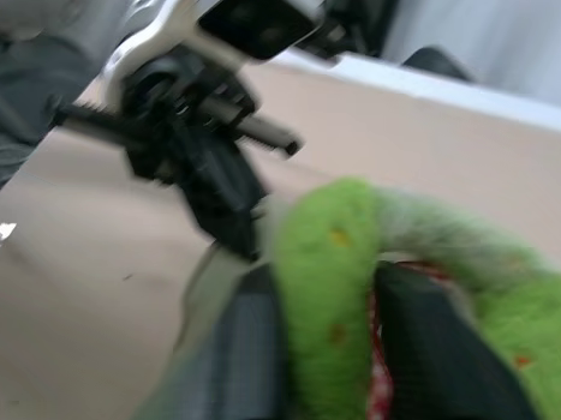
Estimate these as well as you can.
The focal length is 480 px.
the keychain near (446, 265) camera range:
9.5 cm
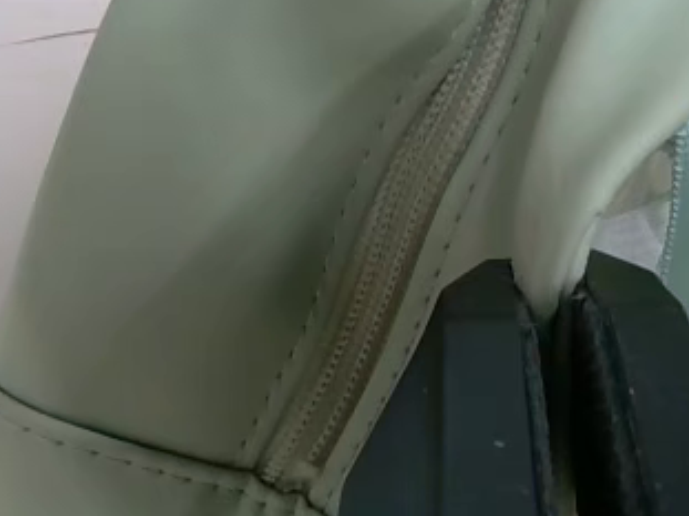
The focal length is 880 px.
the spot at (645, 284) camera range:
8.2 cm
